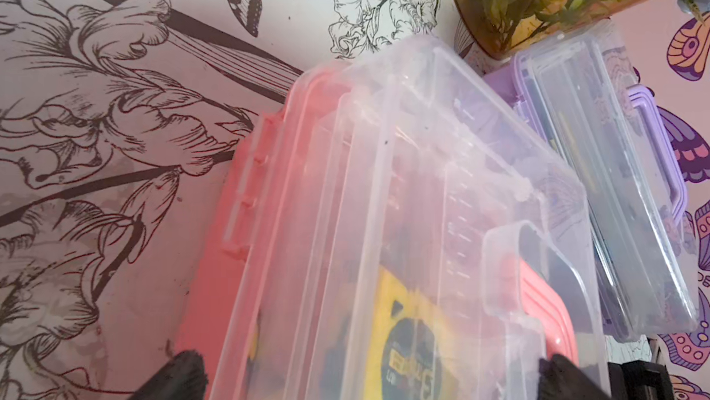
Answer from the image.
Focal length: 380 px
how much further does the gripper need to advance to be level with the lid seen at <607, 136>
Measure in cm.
Around 22.8 cm to go.
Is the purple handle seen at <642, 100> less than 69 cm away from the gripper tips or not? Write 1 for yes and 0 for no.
1
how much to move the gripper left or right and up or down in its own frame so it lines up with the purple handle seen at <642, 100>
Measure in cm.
To center the purple handle seen at <642, 100> on the tool axis, the gripper moves 25.2 cm to the right and 3.1 cm down.
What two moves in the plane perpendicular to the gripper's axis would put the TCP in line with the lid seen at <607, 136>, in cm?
The in-plane displacement from the gripper axis to the lid seen at <607, 136> amounts to 19.3 cm to the right and 4.1 cm down.
